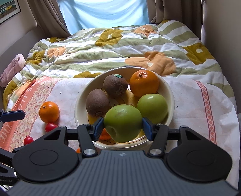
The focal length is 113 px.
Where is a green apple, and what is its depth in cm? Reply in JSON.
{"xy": [123, 123], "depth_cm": 11.4}
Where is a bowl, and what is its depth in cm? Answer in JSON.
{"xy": [170, 96], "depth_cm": 19.4}
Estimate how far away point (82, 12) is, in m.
1.14
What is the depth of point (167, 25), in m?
0.79
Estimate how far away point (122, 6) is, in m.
1.04
